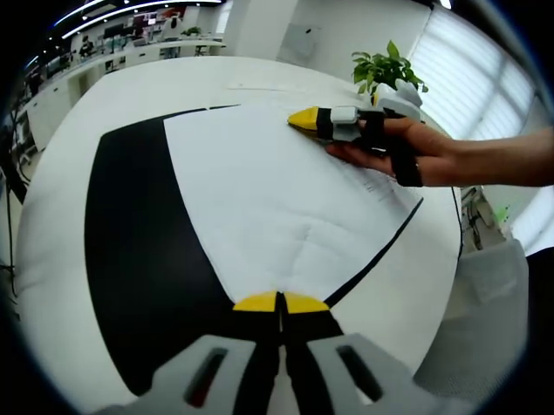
The estimated depth of the potted plant at [386, 67] from the camera is 0.556 metres.
From where the picture was taken, the blank page at [261, 191] is about 0.175 metres away.
The direct distance between the blank page at [261, 191] and the potted plant at [386, 67] works out to 0.917 metres.
Seen from the camera, the spot at pixel [172, 135] lies at a depth of 0.197 metres.
The camera depth at the spot at pixel [370, 318] is 0.127 metres.
In this image, the depth of the spot at pixel [366, 294] is roughly 0.141 metres.
